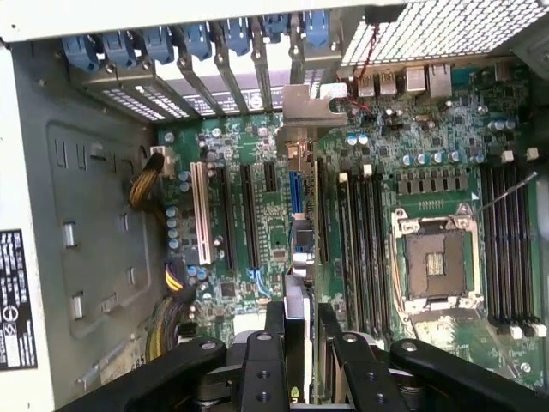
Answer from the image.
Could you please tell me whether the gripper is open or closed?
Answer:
Partly open, around a card
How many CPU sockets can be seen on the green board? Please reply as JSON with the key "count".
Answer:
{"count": 1}
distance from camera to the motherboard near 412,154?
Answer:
Approx. 28.8 cm
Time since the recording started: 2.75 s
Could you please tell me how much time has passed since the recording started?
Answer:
2.75 s
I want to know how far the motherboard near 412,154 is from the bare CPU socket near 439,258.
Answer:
Approx. 9.3 cm
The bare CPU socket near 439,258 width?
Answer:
Approx. 4.8 cm
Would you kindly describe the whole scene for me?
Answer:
The photo looks into an open computer case holding a green circuit board with long black slots and a square CPU socket on the right. A black gripper reaches in from the bottom, with its fingers on either side of a card seen edge-on. Blue clips line the top of the case, and bundles of cables run along the left side.
